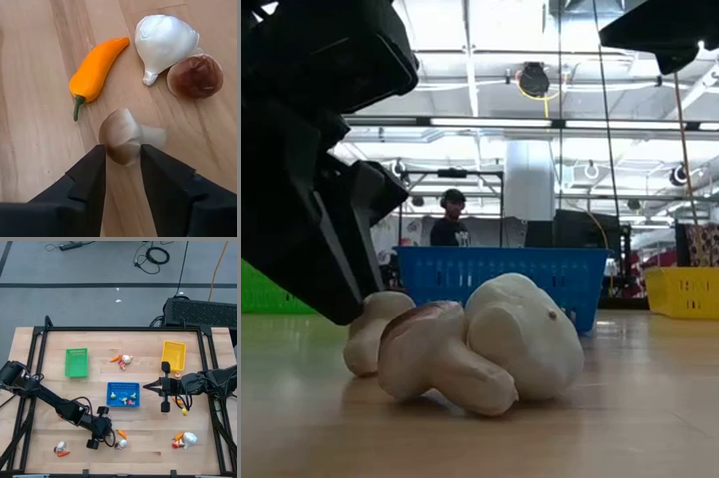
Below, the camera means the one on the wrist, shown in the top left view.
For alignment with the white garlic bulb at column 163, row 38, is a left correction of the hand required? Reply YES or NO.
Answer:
NO
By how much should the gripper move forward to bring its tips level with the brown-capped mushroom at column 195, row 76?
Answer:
The brown-capped mushroom at column 195, row 76 is 24 mm ahead.
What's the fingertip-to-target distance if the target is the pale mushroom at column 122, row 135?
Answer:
That's about 11 mm.
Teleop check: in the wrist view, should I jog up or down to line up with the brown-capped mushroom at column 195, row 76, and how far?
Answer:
36 mm up.
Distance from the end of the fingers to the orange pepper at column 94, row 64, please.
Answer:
Around 55 mm to the orange pepper at column 94, row 64.
